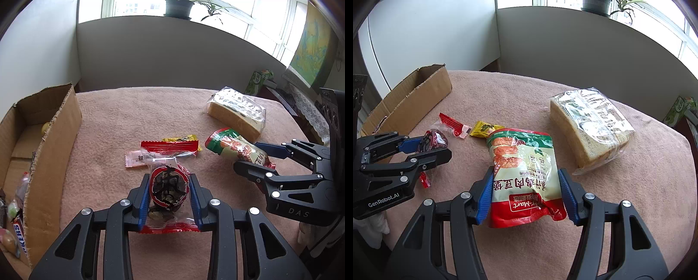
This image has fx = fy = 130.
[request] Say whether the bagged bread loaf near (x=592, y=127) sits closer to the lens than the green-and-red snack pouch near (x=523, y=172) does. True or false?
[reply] False
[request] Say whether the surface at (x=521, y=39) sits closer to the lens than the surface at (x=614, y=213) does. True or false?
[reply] False
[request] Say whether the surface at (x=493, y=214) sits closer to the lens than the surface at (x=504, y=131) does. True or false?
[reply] True
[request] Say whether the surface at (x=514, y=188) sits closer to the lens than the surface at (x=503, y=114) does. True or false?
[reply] True
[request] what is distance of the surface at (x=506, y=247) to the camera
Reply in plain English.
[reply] The surface at (x=506, y=247) has a depth from the camera of 9.3 cm.
